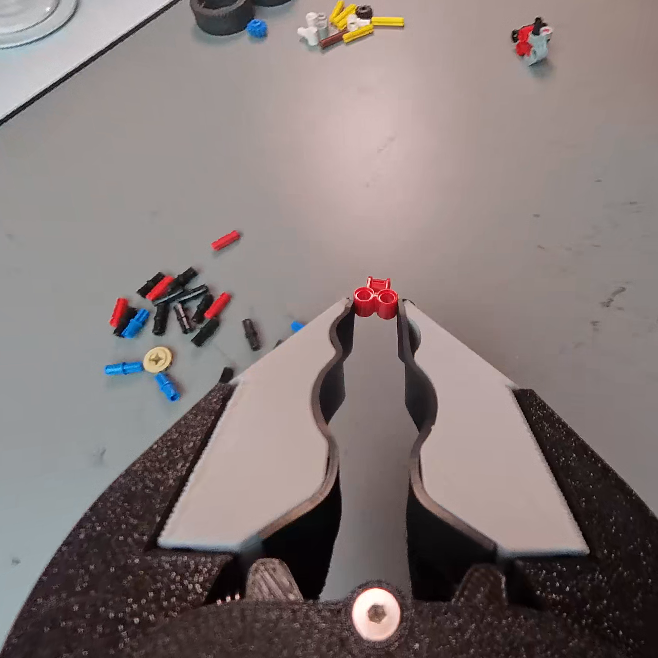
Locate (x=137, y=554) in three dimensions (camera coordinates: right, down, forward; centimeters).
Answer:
(-2.8, 3.4, 6.5)

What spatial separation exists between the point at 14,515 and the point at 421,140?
0.274 metres

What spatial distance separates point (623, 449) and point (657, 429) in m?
0.018

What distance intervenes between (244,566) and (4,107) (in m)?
0.361

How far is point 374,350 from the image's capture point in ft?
0.635

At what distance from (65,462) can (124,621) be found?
0.533 ft

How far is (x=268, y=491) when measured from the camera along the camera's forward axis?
2.83 inches

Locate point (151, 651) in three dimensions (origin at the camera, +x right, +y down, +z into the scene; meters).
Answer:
(-0.020, 0.038, 0.049)

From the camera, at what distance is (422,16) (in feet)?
1.000

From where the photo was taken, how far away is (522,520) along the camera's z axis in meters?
0.062

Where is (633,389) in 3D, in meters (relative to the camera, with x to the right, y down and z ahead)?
(0.136, 0.027, 0.165)

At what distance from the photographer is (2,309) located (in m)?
0.237

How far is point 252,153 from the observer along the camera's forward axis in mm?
264

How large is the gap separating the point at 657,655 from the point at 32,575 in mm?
209

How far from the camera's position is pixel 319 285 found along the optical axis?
0.215m

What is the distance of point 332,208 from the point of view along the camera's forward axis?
9.31 inches

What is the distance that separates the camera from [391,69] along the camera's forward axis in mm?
284
